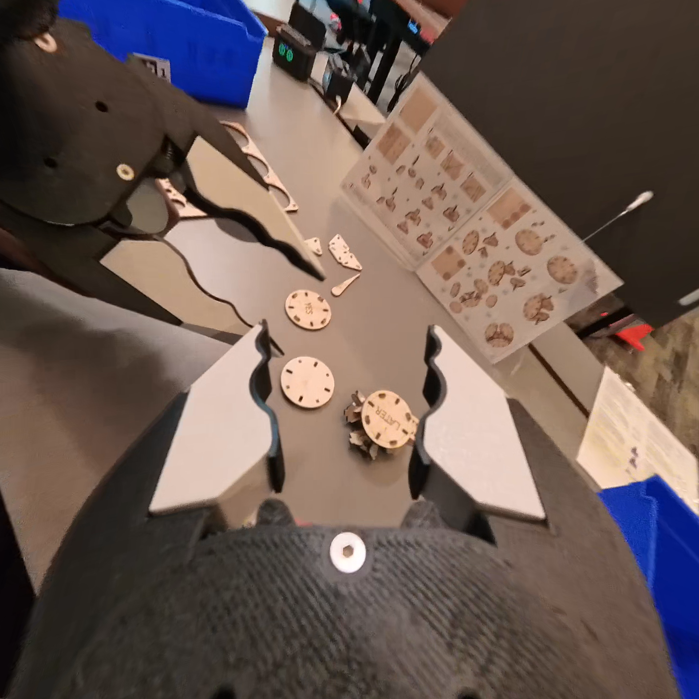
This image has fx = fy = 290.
Input: Which is at a greater distance from the camera, the spot at pixel <433, 262> or the spot at pixel <692, 330>?
Output: spot at pixel <692, 330>
Input: How far into the scene is the spot at pixel <518, 26>, counting from the camera? Use centimeters. Leave out the unit.
Output: 35.3
Input: How far is the spot at pixel <692, 330> from the spot at pixel <433, 262>? Use centimeters. Leave out the unit.
Output: 476.6
Input: For this image, determine the depth of the spot at pixel <645, 321>. Use centimeters. Leave out the unit.
Output: 34.8
Input: Measure the straight-line distance from the spot at pixel <540, 399> to the spot at pixel <518, 26>. Use centimeters. Leave out the unit.
Output: 47.6
Input: What's the distance between the spot at pixel <672, 558> and the spot at pixel <45, 352>? Use centimeters. Leave out the unit.
Output: 58.4
Input: closer one? the spot at pixel <45, 352> / the spot at pixel <540, 399>
Output: spot at pixel <45, 352>
Input: Range to the spot at pixel <672, 558>? Use centimeters. Leave out the unit.
Output: 29.2
